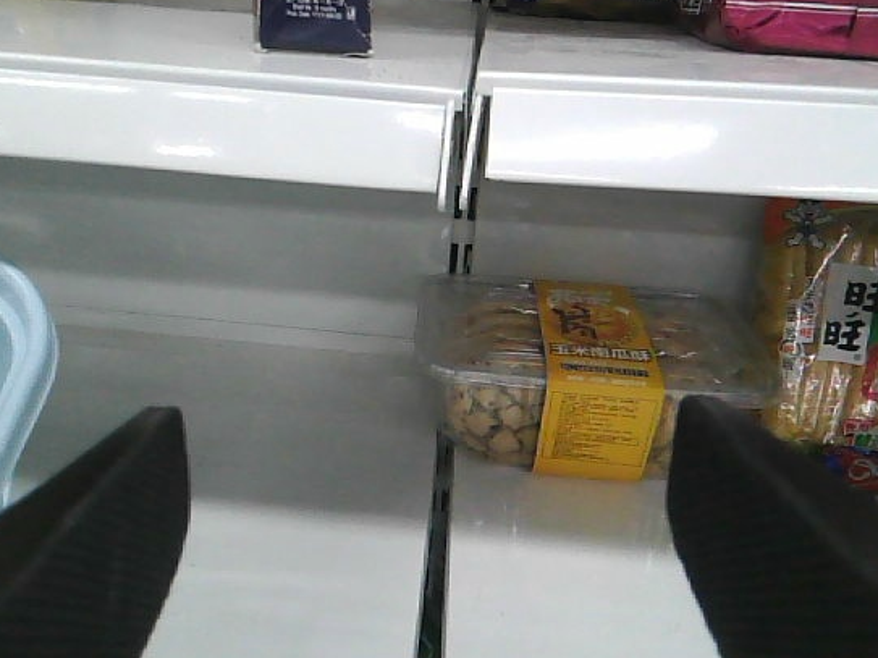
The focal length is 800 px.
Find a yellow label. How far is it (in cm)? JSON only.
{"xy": [584, 382], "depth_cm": 49.8}
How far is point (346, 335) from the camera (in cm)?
68.3
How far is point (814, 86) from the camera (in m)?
0.243
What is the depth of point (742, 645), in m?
0.101
